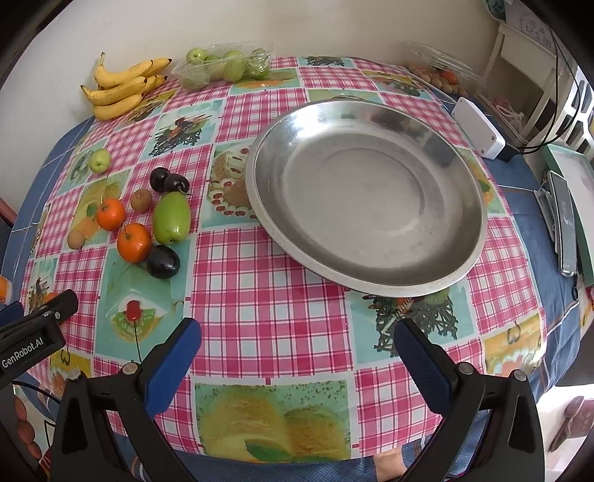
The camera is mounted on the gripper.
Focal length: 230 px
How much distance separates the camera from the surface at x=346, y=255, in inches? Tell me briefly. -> The range from the camera to the surface at x=346, y=255 is 7.2 in.
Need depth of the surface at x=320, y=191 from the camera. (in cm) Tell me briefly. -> The surface at x=320, y=191 appears at a camera distance of 20.9 cm.
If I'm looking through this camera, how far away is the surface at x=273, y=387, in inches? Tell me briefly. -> The surface at x=273, y=387 appears at a camera distance of 5.6 in.
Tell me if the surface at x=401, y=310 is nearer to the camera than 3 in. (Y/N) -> N.
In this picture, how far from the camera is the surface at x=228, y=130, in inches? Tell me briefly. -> The camera sees the surface at x=228, y=130 at a depth of 10.0 in.
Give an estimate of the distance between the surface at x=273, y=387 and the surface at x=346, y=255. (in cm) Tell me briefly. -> The distance from the surface at x=273, y=387 to the surface at x=346, y=255 is 11.8 cm.
